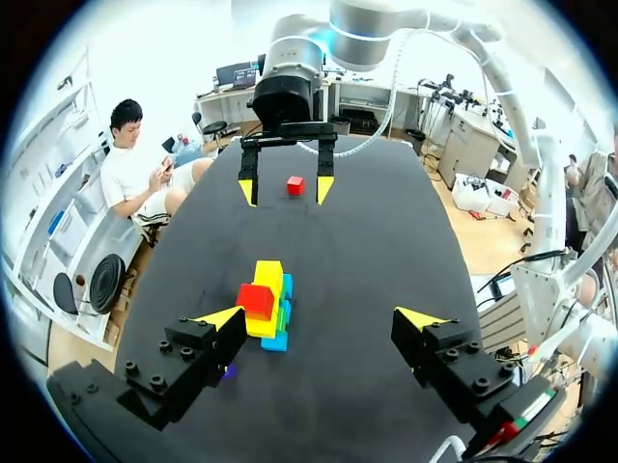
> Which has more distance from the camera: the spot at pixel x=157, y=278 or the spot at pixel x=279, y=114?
the spot at pixel x=157, y=278
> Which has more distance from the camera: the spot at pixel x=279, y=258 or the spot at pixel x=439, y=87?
the spot at pixel x=439, y=87
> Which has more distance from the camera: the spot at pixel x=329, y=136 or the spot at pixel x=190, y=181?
the spot at pixel x=190, y=181
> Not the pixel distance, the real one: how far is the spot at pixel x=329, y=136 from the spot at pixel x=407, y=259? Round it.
around 26 centimetres
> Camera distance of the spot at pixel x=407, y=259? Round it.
around 35 centimetres
